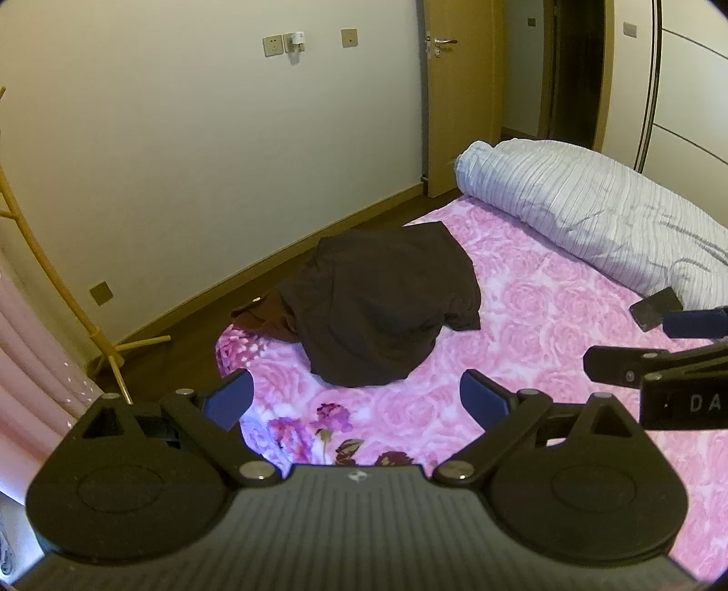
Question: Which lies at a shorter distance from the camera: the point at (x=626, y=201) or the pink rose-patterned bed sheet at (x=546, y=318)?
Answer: The pink rose-patterned bed sheet at (x=546, y=318).

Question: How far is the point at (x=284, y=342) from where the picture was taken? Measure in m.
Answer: Roughly 0.557 metres.

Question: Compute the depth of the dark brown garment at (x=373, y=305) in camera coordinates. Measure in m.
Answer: Roughly 0.548 metres.

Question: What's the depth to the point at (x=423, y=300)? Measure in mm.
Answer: Roughly 567 millimetres.

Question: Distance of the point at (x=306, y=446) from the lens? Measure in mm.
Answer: Roughly 433 millimetres.

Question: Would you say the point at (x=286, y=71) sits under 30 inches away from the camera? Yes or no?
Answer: No.

